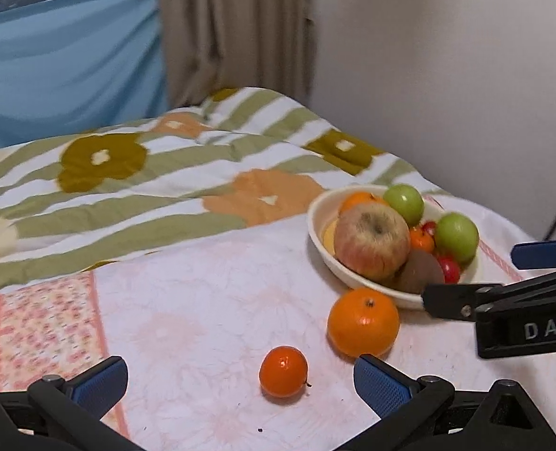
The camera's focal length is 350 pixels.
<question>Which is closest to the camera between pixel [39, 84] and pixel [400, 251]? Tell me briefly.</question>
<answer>Depth-wise, of pixel [39, 84] and pixel [400, 251], the nearer is pixel [400, 251].</answer>
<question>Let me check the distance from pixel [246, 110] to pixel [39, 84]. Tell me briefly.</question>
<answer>Pixel [246, 110] and pixel [39, 84] are 833 mm apart.</answer>
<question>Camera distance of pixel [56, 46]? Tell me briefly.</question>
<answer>Measured from the camera, pixel [56, 46] is 1049 mm away.</answer>
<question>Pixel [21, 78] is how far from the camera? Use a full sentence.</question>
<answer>From the look of it, pixel [21, 78] is 1023 mm from the camera.</answer>
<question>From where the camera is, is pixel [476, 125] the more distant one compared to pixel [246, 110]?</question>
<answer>No</answer>
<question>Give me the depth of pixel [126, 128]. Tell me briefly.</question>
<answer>The camera is separated from pixel [126, 128] by 1151 mm.</answer>
